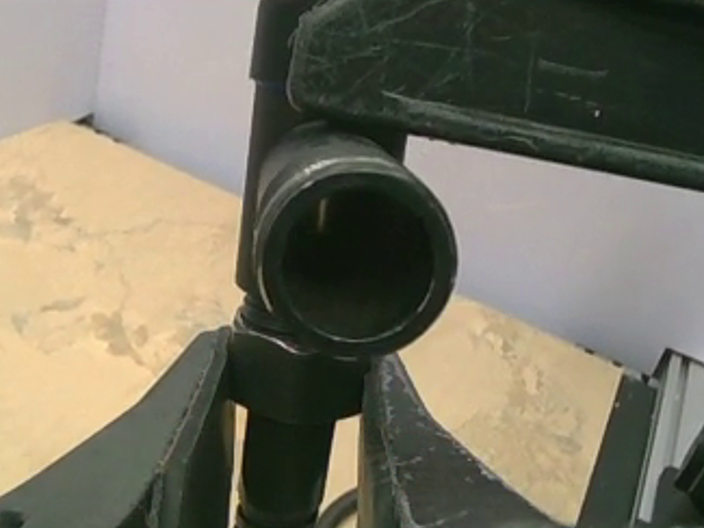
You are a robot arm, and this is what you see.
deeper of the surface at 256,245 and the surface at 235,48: the surface at 235,48
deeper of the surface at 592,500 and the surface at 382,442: the surface at 592,500
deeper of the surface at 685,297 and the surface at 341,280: the surface at 685,297
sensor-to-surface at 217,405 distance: 11.4 cm
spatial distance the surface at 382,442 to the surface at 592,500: 61.4 cm
